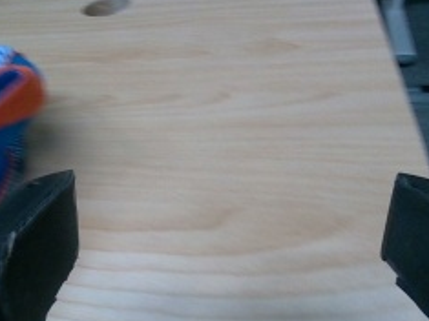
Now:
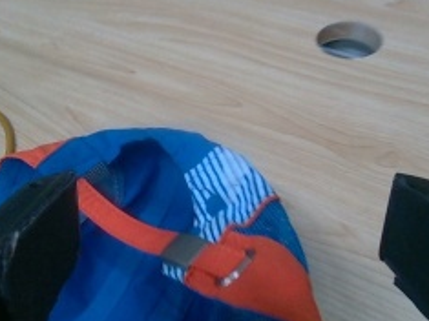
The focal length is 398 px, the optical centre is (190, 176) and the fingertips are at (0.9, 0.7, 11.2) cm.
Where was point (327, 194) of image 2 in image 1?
[93, 84]
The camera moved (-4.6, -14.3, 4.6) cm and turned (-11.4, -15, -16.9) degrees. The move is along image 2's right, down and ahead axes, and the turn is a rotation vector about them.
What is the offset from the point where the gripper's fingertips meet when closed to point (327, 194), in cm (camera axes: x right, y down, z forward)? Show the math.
In image 1: (93, 84)
Lens distortion: small
Without the rotation = (93, 84) rotated by (11.4, 15, 16.9) degrees = (239, -12)
Shift in y = -12 - 194 = -206 px
Pixels from centre = -12 - 176 = -188 px
Depth = (focal length · move down - pixels from centre · move ahead) / shift = (398 · (-14.3) - (-188) · 4.6) / (-206) = (-5691.4 - (-864.8)) / (-206) = -4826.6 / (-206) = 23.4 cm
Right of the camera = (x - centre x) · depth / focal length = (327 - 190) · 23.4 / 398 = 8.1 cm
Down from the camera = (y - centre y) · depth / focal length = (194 - 176) · 23.4 / 398 = 1.1 cm
From the fingertips = (right, down, depth) - fingertips = (8.1, 1.1, 23.4) - (0.9, 0.7, 11.2) = (7.2, 0.4, 12.2) cm
Is that point where the fingertips would close? no
